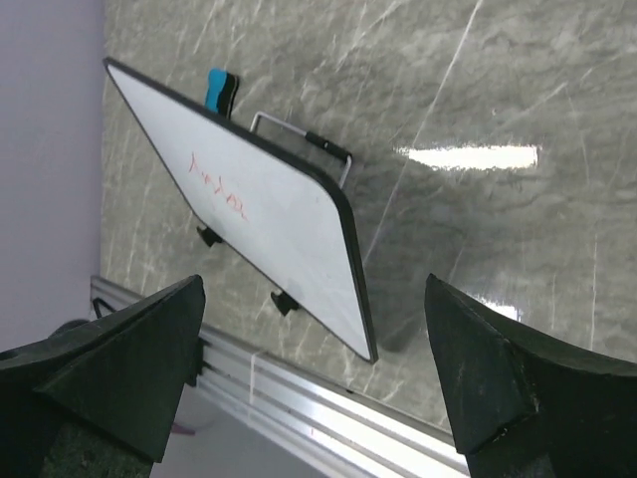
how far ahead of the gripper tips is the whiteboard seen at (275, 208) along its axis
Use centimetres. ~9 cm
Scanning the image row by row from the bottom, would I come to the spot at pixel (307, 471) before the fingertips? yes
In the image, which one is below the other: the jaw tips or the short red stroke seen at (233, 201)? the jaw tips
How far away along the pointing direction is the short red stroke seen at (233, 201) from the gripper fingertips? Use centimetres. ~14 cm
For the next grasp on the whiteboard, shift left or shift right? left
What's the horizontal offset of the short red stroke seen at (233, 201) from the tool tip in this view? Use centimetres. left: 7 cm
